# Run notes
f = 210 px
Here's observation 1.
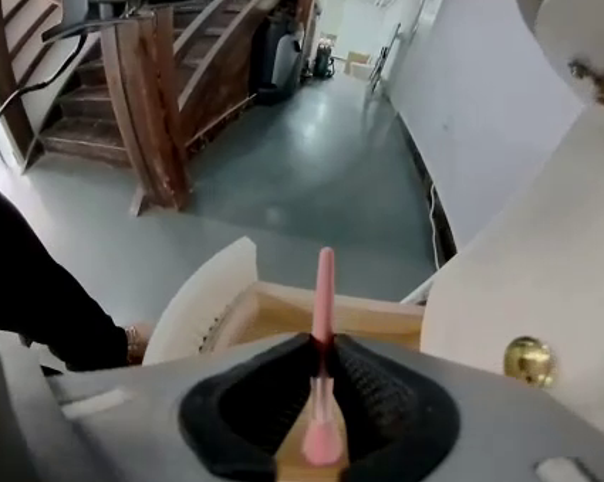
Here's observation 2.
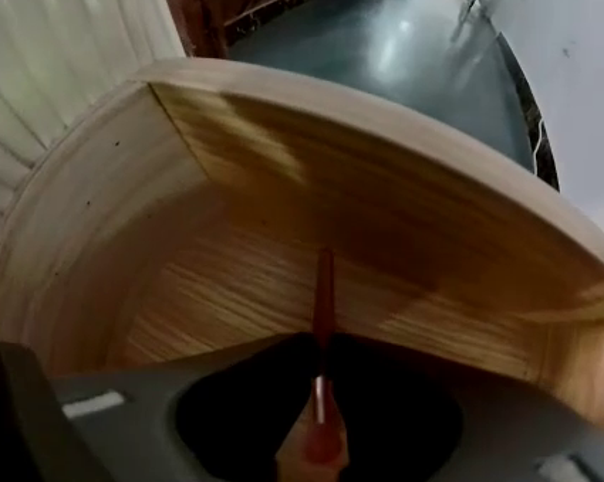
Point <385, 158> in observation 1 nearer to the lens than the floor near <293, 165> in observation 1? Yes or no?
No.
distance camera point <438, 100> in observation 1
~117.7 cm.
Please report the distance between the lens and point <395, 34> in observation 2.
~77.3 cm.
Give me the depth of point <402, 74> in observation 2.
~66.6 cm.
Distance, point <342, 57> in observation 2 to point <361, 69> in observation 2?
~10.8 cm.
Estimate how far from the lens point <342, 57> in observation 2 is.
~67.7 cm.
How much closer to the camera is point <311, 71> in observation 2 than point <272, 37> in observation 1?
55.3 cm.
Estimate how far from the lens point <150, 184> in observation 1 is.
~74.0 cm.
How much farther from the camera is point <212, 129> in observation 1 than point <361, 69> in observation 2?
46.1 cm.
